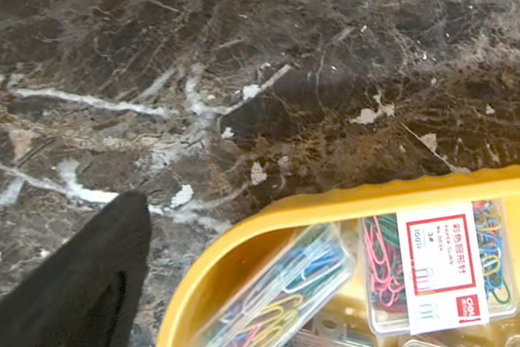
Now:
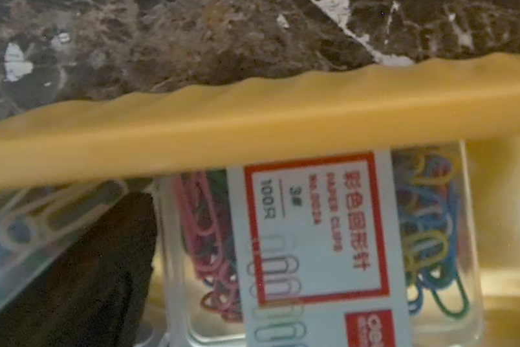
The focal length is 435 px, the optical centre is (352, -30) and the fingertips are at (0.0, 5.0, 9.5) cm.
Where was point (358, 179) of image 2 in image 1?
[459, 227]
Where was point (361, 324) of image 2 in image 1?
[463, 302]
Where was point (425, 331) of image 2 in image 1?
[491, 308]
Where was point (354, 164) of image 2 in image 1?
[457, 220]
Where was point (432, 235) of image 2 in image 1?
[492, 257]
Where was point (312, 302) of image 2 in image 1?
[439, 292]
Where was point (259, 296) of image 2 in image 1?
[415, 290]
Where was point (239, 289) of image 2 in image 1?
[404, 287]
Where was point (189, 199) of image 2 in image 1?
[373, 246]
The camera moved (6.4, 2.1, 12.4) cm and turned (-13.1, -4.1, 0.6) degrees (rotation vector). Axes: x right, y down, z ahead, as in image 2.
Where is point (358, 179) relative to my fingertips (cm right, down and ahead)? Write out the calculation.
Match in image 1: (459, 227)
Lens distortion: small
Without the rotation = (459, 227) rotated by (13.1, 4.1, -0.6) degrees = (482, 109)
Disparity in x = 482 - 358 = 124 px
Pixels from centre = 482 - 352 = 130 px
Depth = (focal length × move right - pixels from centre × move ahead) / disparity = (435 × 6.4 - 130 × 12.4) / 124 = (2784 - 1612) / 124 = 1172 / 124 = 9.5 cm
Right of the camera ≈ 0.1 cm
Down from the camera ≈ 4.3 cm
From the fingertips = (right, down, depth) - fingertips = (0.1, 4.3, 9.5) - (0.0, 5.0, 9.5) = (0.1, -0.7, 0.0) cm
Would closing now pinch that exact spot? yes
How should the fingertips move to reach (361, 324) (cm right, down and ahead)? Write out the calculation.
Match in image 1: (463, 302)
Lens distortion: small, but non-square pixels can throw off triangulation
Estimated depth ≈ 9.3 cm
Right of the camera ≈ 0.2 cm
Down from the camera ≈ 7.1 cm
From the fingertips = (right, down, depth) - fingertips = (0.2, 7.1, 9.3) - (0.0, 5.0, 9.5) = (0.2, 2.1, -0.2) cm
Would closing now pinch that exact spot? maybe
